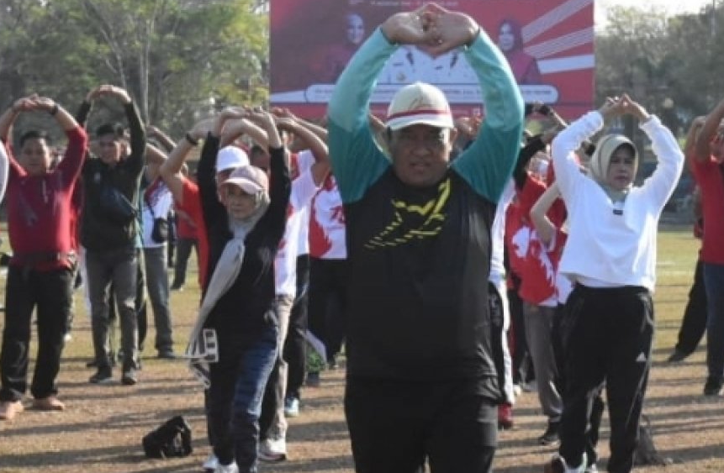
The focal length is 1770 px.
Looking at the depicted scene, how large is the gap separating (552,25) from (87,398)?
19.5 metres

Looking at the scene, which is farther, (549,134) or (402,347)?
(549,134)

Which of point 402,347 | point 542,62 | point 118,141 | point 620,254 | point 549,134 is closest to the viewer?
point 402,347

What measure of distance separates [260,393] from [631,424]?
6.71ft

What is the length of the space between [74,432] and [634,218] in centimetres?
534

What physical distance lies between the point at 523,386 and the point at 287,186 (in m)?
6.60

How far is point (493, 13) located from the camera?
33096 mm

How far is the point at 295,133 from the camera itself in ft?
33.0

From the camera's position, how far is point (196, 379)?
642 inches

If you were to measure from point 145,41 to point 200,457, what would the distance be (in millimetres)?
48756

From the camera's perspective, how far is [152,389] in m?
15.7

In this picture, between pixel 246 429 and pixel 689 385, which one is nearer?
pixel 246 429

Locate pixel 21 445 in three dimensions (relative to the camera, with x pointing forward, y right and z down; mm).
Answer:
(12469, -2385, 1468)

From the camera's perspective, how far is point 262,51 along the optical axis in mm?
62840

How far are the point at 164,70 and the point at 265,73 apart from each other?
5049 mm

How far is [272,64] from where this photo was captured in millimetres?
33294

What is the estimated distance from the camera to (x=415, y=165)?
20.3 feet

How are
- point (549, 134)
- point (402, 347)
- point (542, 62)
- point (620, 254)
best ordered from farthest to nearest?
point (542, 62)
point (549, 134)
point (620, 254)
point (402, 347)

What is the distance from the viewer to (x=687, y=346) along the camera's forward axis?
60.7ft

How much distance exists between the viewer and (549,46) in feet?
108

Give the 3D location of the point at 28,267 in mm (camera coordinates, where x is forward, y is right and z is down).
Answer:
(13311, -2494, 233)

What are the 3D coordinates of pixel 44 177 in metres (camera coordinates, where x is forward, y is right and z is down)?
(13.29, -2.37, -0.44)

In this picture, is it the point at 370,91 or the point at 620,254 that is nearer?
the point at 370,91
